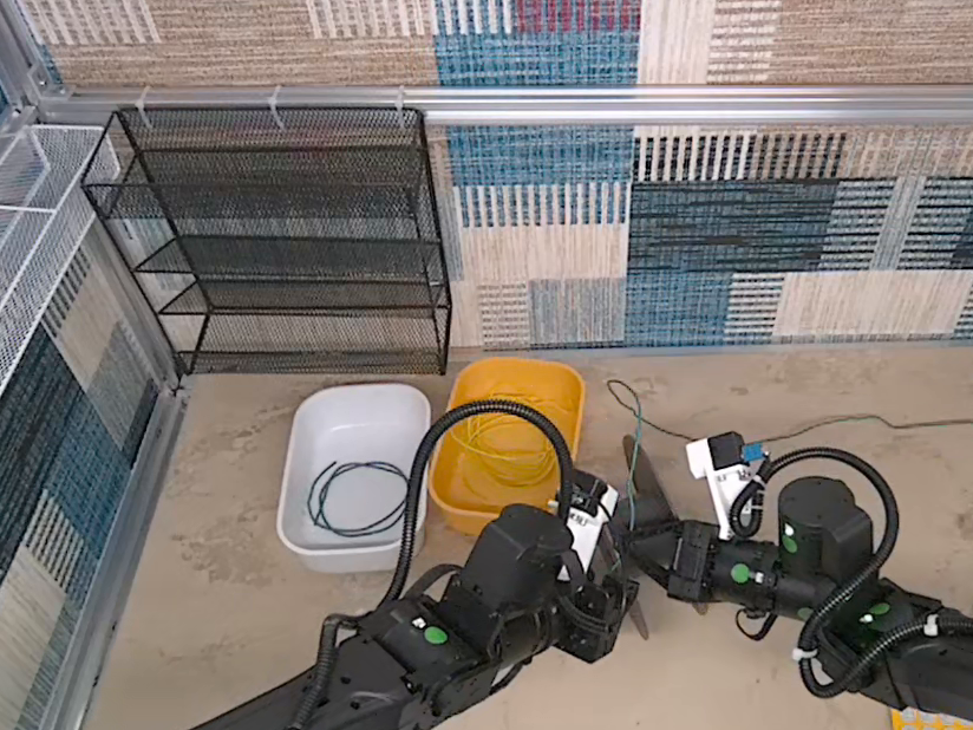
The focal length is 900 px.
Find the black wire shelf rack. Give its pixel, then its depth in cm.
(268, 238), 112.3 cm
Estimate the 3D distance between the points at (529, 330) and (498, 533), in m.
0.675
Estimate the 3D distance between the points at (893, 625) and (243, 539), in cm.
73.2
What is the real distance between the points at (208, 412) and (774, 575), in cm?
80.5
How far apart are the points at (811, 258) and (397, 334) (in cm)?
57.3
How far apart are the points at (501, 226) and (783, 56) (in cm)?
38.3
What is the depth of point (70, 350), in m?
1.032
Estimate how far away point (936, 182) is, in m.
1.096
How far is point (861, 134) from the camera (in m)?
1.047
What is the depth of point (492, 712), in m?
0.909
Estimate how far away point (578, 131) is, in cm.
103.0
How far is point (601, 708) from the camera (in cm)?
91.6
